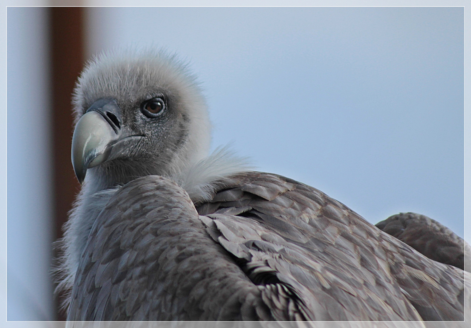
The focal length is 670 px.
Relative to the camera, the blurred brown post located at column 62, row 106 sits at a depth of 64.8 inches.
